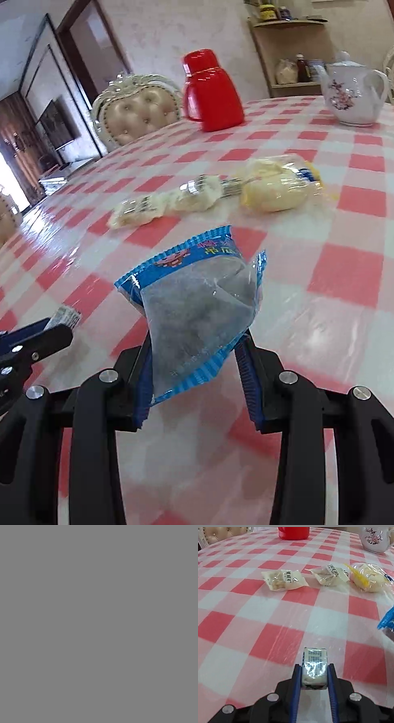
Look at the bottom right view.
A string stretched from the small white wrapped block located at (314, 668) to the round table located at (218, 608) would measure 20.4 cm.
In reality, the small white wrapped block located at (314, 668) is 2.0 cm wide.
From where the picture was taken, the small white wrapped block located at (314, 668) is about 11.8 cm away.
Along the camera's viewing axis, the white flowered teapot located at (376, 536) is 47.2 cm out.
